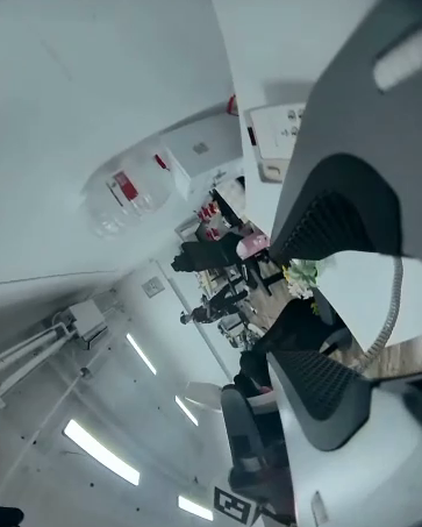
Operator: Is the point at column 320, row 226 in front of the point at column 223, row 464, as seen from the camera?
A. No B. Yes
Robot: B
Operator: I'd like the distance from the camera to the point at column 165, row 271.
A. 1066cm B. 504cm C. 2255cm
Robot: B
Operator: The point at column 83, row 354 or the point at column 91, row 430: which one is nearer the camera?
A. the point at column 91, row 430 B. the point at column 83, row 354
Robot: A
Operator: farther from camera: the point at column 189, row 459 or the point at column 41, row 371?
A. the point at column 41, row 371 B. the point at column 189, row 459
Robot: B
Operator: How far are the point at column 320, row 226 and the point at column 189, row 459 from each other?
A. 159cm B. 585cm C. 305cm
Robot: B
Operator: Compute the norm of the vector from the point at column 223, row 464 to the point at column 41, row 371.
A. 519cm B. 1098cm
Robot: A
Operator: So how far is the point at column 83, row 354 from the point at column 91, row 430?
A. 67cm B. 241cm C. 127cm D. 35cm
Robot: C
